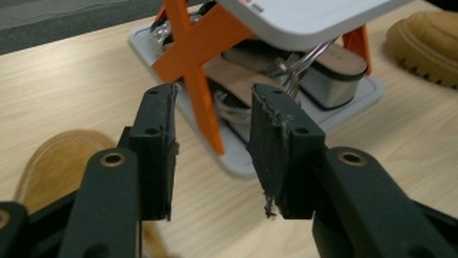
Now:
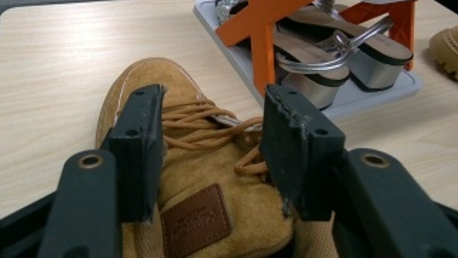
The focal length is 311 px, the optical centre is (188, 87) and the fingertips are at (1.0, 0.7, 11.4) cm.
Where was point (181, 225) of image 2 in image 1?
out of view
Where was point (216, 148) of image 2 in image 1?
out of view
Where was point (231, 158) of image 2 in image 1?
out of view
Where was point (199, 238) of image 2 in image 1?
out of view
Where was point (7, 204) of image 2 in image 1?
out of view
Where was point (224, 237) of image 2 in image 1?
out of view
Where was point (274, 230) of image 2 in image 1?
out of view
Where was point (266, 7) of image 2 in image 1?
[191, 48]
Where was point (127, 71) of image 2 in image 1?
[36, 155]
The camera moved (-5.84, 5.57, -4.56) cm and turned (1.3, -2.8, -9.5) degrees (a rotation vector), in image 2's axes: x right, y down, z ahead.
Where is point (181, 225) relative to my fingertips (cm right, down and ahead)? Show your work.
Same point in image 1: out of view, so can't triangulate
Depth by eye ~ 16.5 cm
Right of the camera = (x - centre x) * depth / focal length = (181 - 188) * 16.5 / 311 = -0.4 cm
Down from the camera = (y - centre y) * depth / focal length = (225 - 87) * 16.5 / 311 = 7.3 cm
Offset = (right, down, depth) - fingertips = (-0.4, 7.3, 16.5) - (1.0, 0.7, 11.4) = (-1.4, 6.6, 5.1) cm
Is that point where the fingertips would close? no
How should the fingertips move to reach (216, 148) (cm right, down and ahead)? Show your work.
Same point in image 1: out of view, so can't triangulate
Depth by eye ~ 19.6 cm
Right of the camera = (x - centre x) * depth / focal length = (216 - 188) * 19.6 / 311 = 1.8 cm
Down from the camera = (y - centre y) * depth / focal length = (148 - 87) * 19.6 / 311 = 3.8 cm
Offset = (right, down, depth) - fingertips = (1.8, 3.8, 19.6) - (1.0, 0.7, 11.4) = (0.8, 3.1, 8.2) cm
Is that point where the fingertips would close? no
